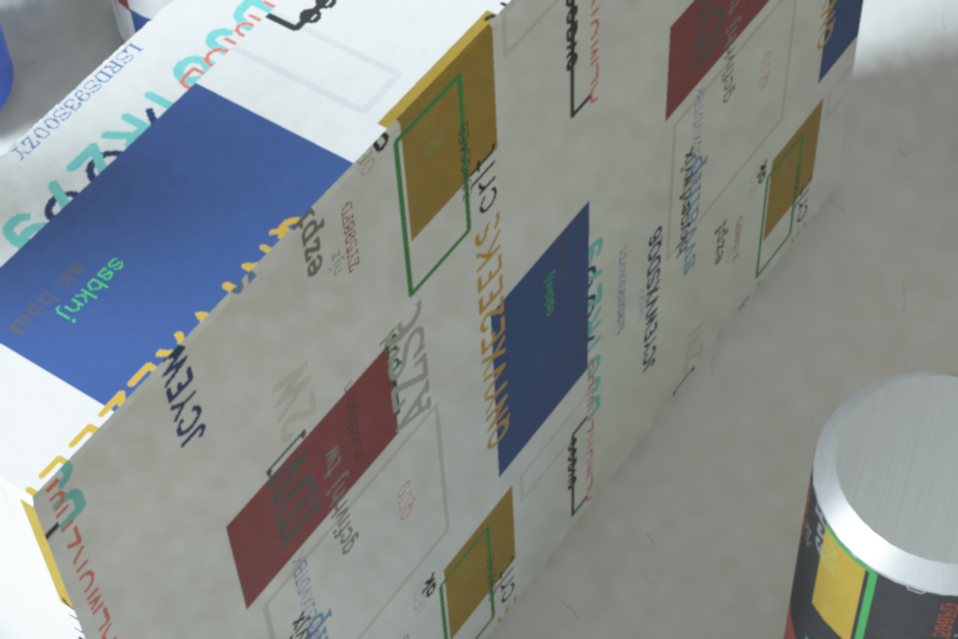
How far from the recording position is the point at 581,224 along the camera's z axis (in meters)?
0.458

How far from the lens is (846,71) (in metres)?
0.581

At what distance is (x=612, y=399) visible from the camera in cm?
53.4

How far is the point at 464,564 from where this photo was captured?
0.494 metres

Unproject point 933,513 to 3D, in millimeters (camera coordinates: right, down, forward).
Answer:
(89, 38, 397)

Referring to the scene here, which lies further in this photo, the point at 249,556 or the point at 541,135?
the point at 541,135

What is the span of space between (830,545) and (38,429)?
165 millimetres

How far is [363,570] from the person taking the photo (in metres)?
0.441

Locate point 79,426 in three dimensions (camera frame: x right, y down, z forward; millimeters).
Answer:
(-64, 17, 323)

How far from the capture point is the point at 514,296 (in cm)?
44.4

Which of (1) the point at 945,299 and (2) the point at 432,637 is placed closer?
(2) the point at 432,637

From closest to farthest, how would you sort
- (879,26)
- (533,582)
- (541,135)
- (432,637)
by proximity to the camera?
(541,135), (432,637), (533,582), (879,26)

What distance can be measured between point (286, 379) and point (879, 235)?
29.3 cm

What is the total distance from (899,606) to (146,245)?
16.5 centimetres

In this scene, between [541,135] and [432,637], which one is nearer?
[541,135]

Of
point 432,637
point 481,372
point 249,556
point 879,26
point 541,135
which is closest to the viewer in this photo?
point 249,556

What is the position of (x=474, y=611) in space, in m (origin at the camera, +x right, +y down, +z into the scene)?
(-0.001, 0.074, 0.516)

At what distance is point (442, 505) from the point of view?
0.464 m

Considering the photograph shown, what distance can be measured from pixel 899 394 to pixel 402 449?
0.340 feet

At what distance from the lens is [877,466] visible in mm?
404

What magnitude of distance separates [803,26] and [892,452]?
16.1cm

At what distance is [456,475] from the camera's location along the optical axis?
0.463 metres

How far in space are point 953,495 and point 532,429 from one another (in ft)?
0.403
